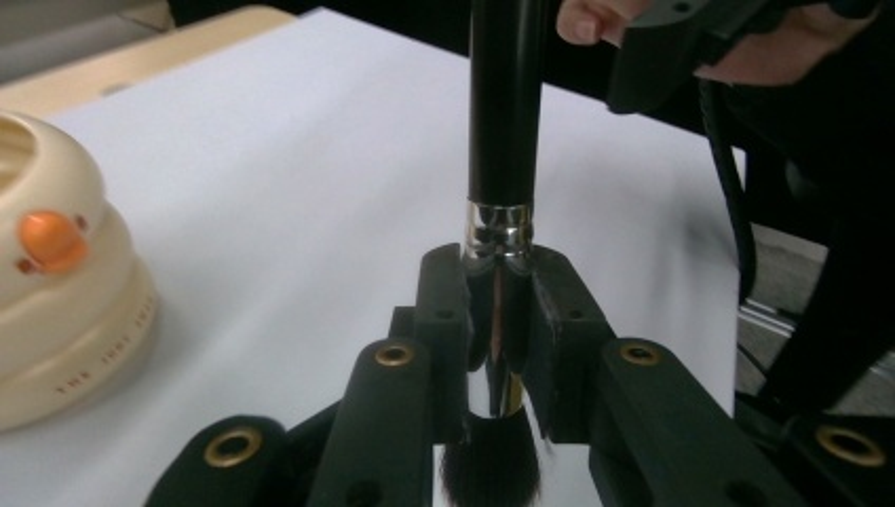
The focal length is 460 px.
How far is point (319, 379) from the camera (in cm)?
22.3
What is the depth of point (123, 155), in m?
0.316
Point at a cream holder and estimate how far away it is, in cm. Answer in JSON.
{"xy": [66, 317], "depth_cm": 17.2}
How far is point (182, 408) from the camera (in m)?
0.204
